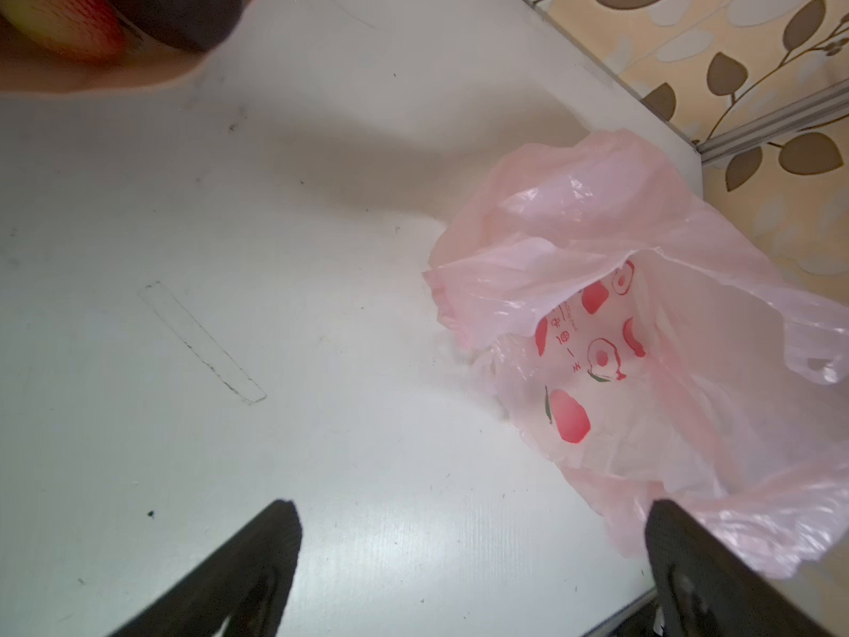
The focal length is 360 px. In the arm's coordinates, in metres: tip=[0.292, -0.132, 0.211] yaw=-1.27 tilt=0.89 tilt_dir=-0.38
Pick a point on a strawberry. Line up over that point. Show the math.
Strawberry: at (75, 27)
Where the gripper would land: (298, 440)
Error right in the image ≈ -0.119 m
Error up in the image ≈ 0.186 m
Image right, in the arm's axes = (cos(yaw), sin(yaw)) = (cos(-1.27), sin(-1.27)) = (0.296, -0.955)
Image up, in the arm's axes = (-sin(yaw), cos(yaw)) = (0.955, 0.296)
Move = error right · image right + error up · image up = -0.119 · (0.296, -0.955) + 0.186 · (0.955, 0.296) = (0.142, 0.169) m
New position = tip + move = (0.292, -0.132) + (0.142, 0.169) = (0.434, 0.037) m
Distance to move = √(0.142² + 0.169²) = 0.221 m
Lined up to begin with (within 0.02 m)? 0.221 ≥ 0.02, so no
